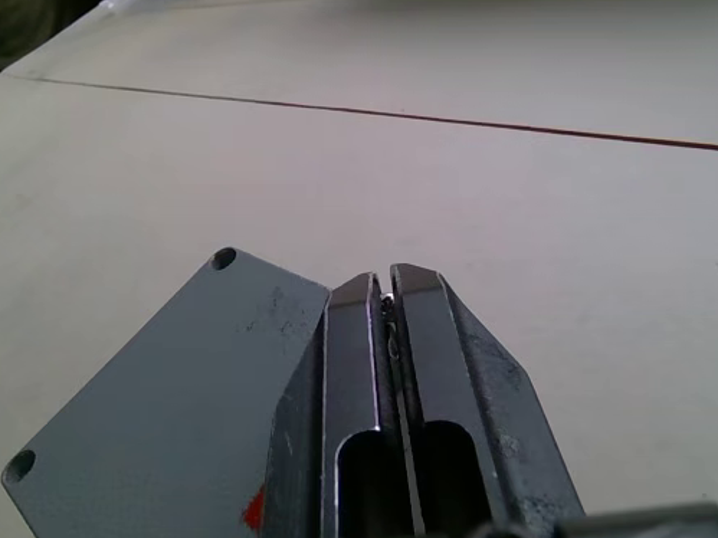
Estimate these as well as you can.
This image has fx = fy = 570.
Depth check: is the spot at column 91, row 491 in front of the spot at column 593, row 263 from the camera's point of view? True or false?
true
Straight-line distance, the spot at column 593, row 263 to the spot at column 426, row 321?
~11.1 cm
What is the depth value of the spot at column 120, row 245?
~27.6 cm
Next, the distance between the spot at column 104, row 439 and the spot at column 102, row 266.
~17.0 cm
